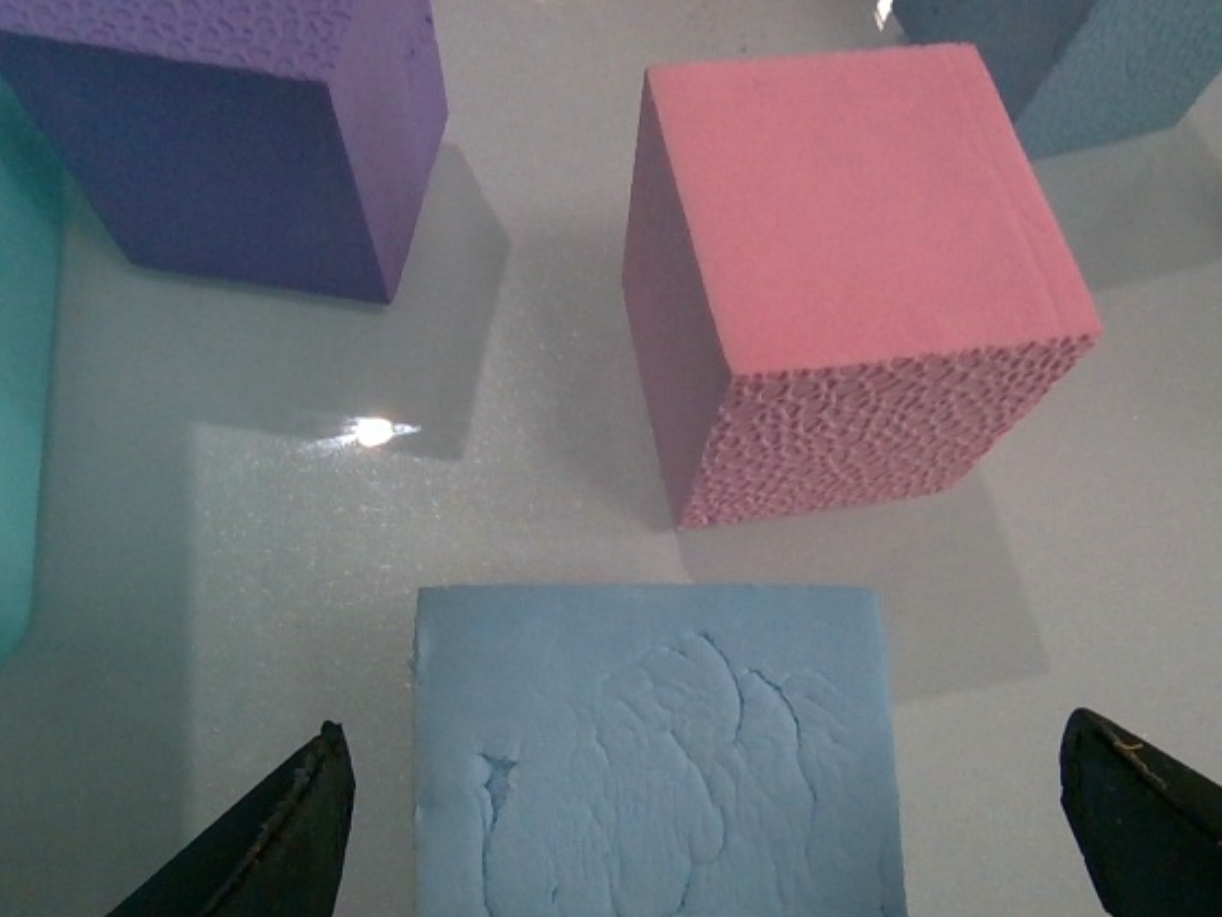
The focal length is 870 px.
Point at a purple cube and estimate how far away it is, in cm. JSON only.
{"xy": [247, 140], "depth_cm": 15.0}
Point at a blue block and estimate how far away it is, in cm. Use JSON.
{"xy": [1087, 70], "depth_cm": 19.8}
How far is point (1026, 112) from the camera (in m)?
0.205
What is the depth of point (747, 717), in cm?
10.5
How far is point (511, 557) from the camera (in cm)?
17.7
